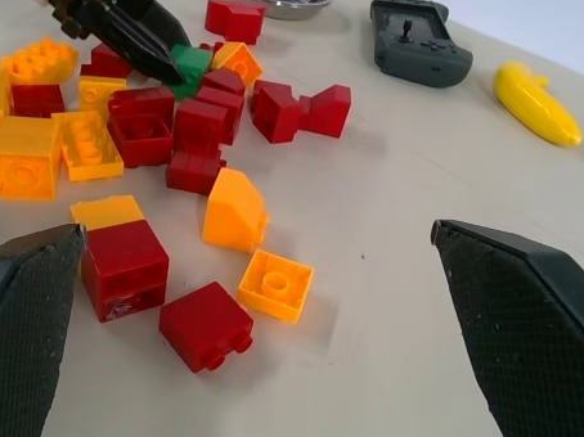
please estimate depth for the surface at 421,58
I need it in m. Roughly is fine. Return JSON.
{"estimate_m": 0.50}
From where this photo was taken, how far away is the surface at 273,220, in m? Roughly is fine. Return JSON.
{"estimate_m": 0.30}
For this image, determine the depth of the surface at 517,260. I need it in m. Roughly is fine. Return JSON.
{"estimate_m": 0.08}
